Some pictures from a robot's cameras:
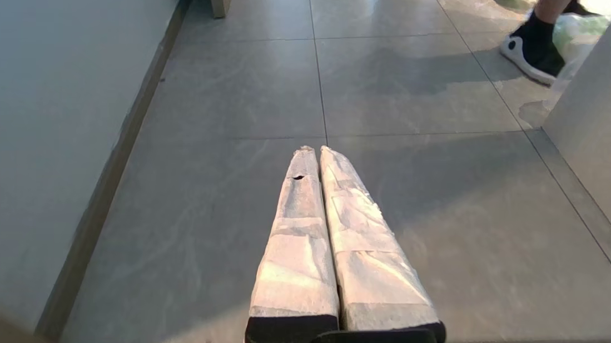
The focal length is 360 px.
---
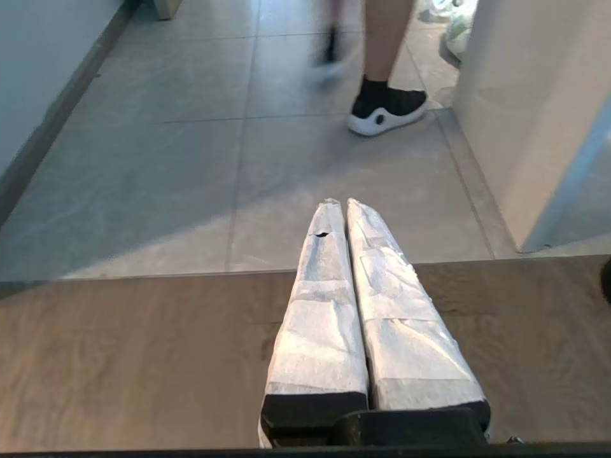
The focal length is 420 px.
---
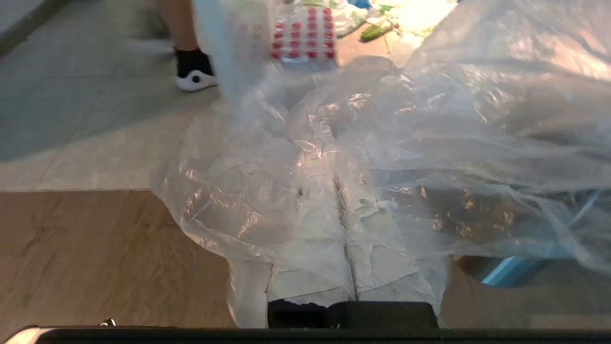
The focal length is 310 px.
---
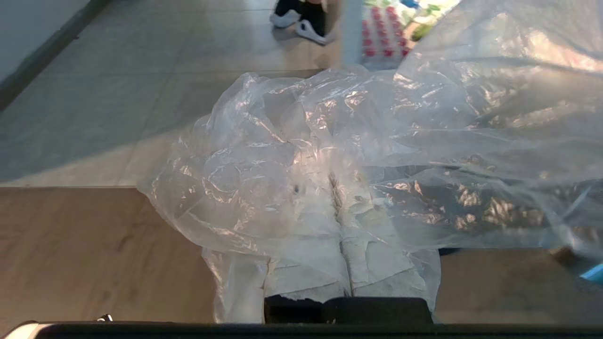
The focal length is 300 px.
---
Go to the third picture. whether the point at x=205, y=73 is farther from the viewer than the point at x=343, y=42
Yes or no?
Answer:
No
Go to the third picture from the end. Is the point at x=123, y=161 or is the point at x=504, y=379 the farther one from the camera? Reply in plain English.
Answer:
The point at x=123, y=161.
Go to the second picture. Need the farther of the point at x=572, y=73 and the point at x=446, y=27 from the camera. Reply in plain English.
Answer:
The point at x=446, y=27, by depth.
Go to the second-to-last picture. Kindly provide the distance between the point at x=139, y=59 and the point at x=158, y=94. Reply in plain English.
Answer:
Best guess: 32.8 cm.
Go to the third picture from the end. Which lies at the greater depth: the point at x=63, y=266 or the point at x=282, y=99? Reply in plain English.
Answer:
That would be the point at x=282, y=99.
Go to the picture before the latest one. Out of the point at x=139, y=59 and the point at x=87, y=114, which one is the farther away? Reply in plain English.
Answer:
The point at x=139, y=59 is further away.
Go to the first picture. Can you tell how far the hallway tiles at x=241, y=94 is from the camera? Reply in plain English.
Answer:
130.2 cm.
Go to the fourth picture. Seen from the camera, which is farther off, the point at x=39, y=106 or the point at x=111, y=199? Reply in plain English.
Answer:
That's the point at x=39, y=106.
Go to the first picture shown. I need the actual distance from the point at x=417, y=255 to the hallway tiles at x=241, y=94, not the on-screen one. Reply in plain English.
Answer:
81.6 cm
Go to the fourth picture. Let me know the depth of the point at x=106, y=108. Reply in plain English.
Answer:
About 120.8 cm.
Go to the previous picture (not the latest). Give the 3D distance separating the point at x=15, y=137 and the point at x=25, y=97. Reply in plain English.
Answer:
Close to 25.8 cm.
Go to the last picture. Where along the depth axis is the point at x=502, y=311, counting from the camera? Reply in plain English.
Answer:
Looks like 70.3 cm.
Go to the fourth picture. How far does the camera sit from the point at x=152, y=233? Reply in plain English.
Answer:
Its depth is about 85.4 cm.
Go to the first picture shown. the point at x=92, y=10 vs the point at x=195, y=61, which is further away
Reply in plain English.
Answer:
The point at x=195, y=61 is farther.
